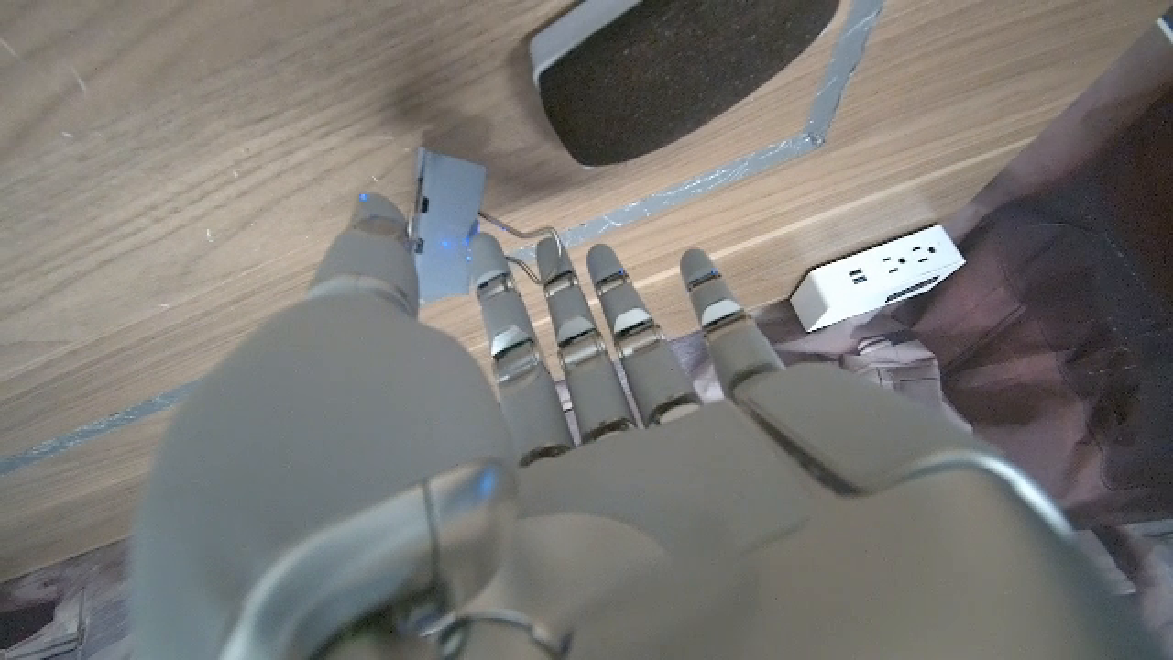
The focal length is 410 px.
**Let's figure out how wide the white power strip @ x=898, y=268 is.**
About 6.0cm across.

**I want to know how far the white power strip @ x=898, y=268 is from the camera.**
41.7cm from the camera.

